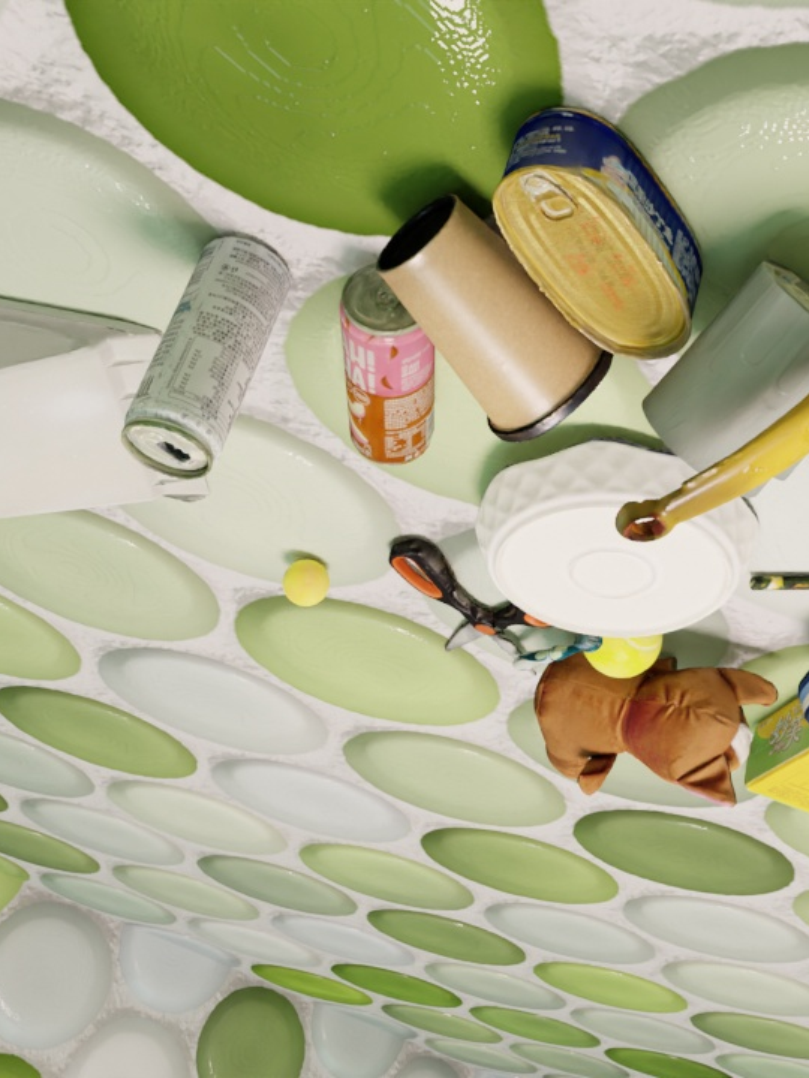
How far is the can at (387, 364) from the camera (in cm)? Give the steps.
Opposite edges: (373, 266), (389, 464)
Physical size across the view ≈ 12.6 cm
Apparent size = √((389 - 373)² + (464 - 266)²) = 199 px
Focal length ≈ 1370 px
Depth = focal length × physical size / apparent size = 1370 × 12.6 / 199 = 86.7 cm
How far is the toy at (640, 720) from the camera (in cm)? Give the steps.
Opposite edges: (539, 682), (777, 700)
Physical size across the view ≈ 20.0 cm
Apparent size = √((777 - 539)² + (700 - 682)²) = 239 px
Depth = focal length × physical size / apparent size = 1370 × 20.0 / 239 = 114.6 cm
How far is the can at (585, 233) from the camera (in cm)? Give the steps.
Opposite edges: (521, 126), (685, 346)
Physical size across the view ≈ 14.6 cm
Apparent size = √((685 - 521)² + (346 - 126)²) = 274 px
Depth = focal length × physical size / apparent size = 1370 × 14.6 / 274 = 73.0 cm
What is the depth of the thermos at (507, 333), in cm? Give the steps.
Opposite edges: (400, 227), (571, 413)
Physical size across the view ≈ 14.5 cm
Apparent size = √((571 - 400)² + (413 - 227)²) = 253 px
Depth = focal length × physical size / apparent size = 1370 × 14.5 / 253 = 78.5 cm
